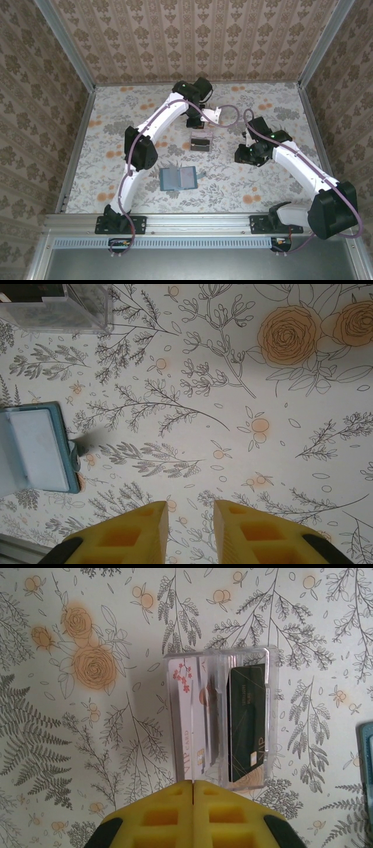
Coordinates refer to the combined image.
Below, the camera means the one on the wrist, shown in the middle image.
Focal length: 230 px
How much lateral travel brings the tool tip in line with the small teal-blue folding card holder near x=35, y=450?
174mm to the left
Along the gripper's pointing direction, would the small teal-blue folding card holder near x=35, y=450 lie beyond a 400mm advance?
No
